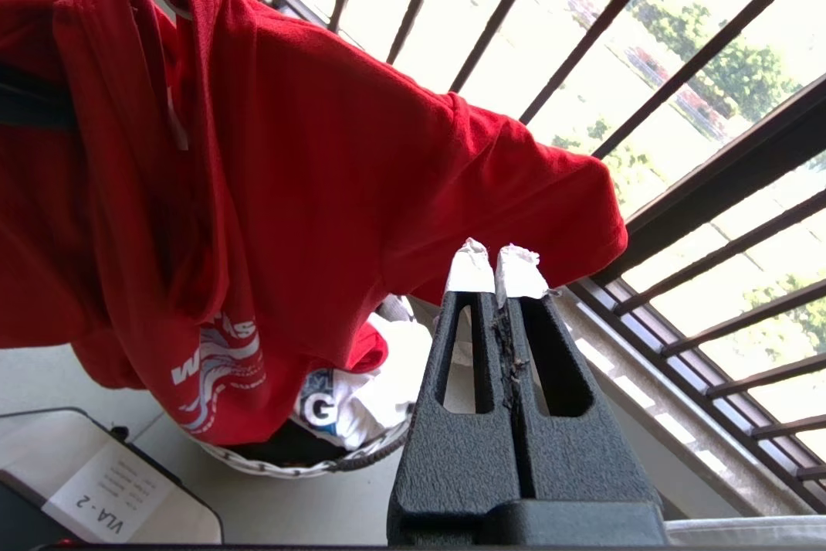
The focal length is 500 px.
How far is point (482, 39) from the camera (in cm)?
79.4
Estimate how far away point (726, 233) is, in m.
0.840
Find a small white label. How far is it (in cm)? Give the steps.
Position in the image: (116, 489)
Endpoints: (78, 471), (140, 525)
Size in the image = √((140 - 78)² + (525 - 471)²) = 82 px
Real size ≈ 10.2 cm
Distance = focal length × real size / size in the image = 500 × 10.2 / 82 = 62.2 cm
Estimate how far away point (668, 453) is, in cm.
104.6
